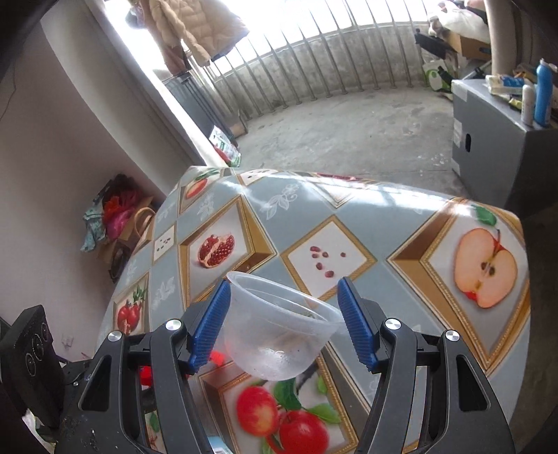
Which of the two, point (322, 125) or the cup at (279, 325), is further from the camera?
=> Point (322, 125) is deeper.
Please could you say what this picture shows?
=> It shows a two-fingered gripper at a translucent plastic container over a covered table, with a railed balcony-like area behind.
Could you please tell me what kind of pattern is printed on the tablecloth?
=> It has fruit pictures set in brown and gold diamond-shaped frames on a grey-blue background with pale leaf motifs.
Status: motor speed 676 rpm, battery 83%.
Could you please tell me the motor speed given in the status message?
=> 676 rpm
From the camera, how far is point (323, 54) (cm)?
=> The depth is 128 centimetres.
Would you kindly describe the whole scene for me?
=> A gripper with dark fingers is positioned at a translucent white plastic container above a table with a patterned cover. Behind the table is a bare concrete floor bounded by a low wall with metal railings, and a puffy tan jacket hangs near the top. Assorted belongings are piled at the left and right sides.
